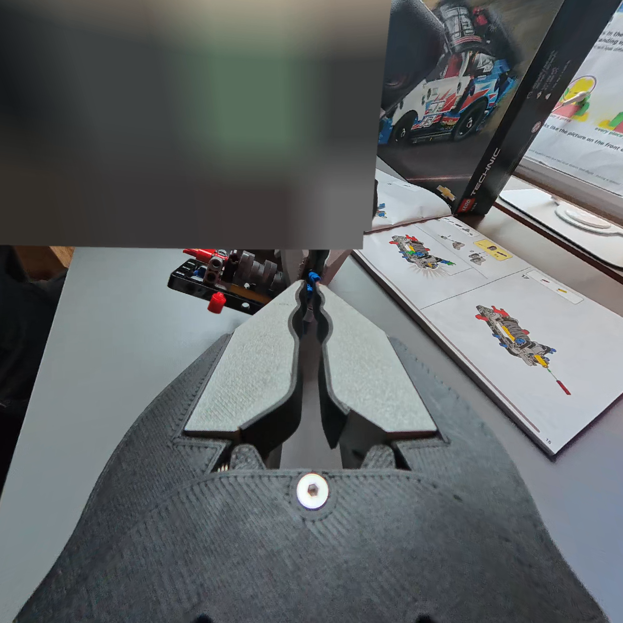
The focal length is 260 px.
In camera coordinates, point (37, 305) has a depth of 276 mm.
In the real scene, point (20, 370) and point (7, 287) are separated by 99 mm, point to point.
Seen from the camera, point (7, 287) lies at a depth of 255 mm.
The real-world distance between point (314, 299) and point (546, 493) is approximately 185 mm.
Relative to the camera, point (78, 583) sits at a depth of 42 mm.
